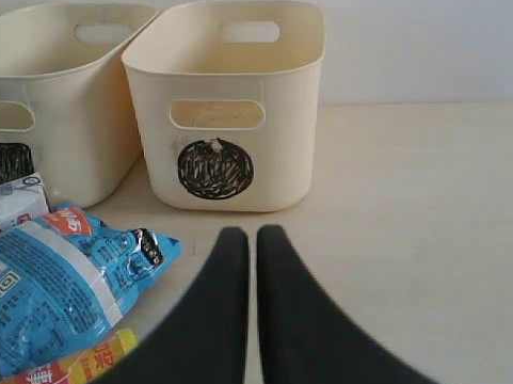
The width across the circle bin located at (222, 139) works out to 0.156 m.
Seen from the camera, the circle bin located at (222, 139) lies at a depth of 0.445 m.
